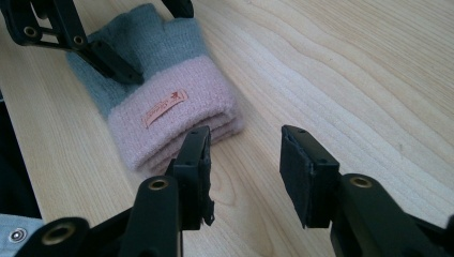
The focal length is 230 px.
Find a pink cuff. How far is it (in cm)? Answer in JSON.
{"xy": [177, 115], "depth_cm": 14.1}
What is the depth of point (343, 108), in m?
0.156
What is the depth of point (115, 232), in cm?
6.3
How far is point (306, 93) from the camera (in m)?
0.165
